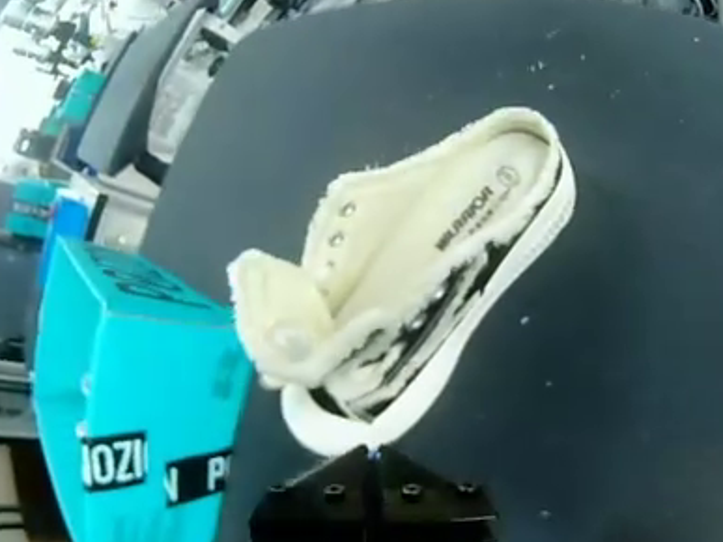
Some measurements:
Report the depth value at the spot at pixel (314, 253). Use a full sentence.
In camera coordinates, the spot at pixel (314, 253) has a depth of 220 mm.
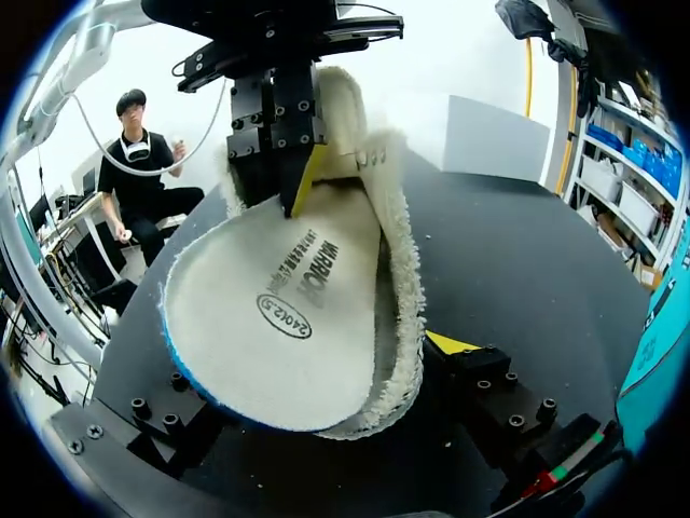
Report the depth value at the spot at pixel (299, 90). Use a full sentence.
In camera coordinates, the spot at pixel (299, 90) has a depth of 84 mm.
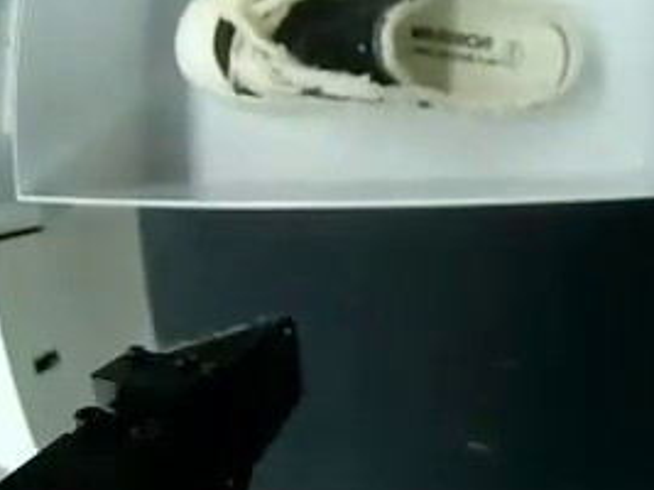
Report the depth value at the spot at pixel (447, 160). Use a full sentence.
In camera coordinates, the spot at pixel (447, 160) has a depth of 331 mm.
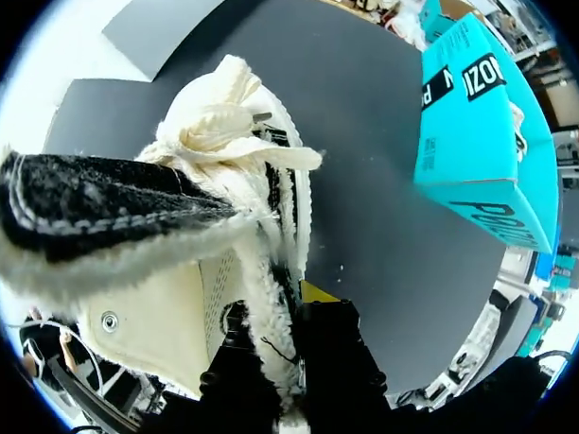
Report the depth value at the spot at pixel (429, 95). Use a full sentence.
In camera coordinates, the spot at pixel (429, 95) has a depth of 202 mm.
